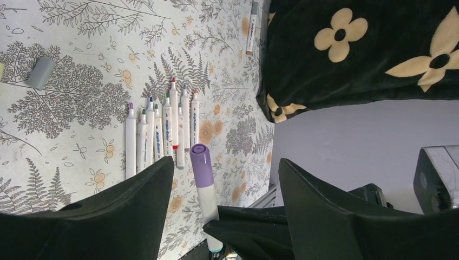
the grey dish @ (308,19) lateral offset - Not in this picture
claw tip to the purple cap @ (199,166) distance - 1.8 cm
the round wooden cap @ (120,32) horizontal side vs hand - Not in view
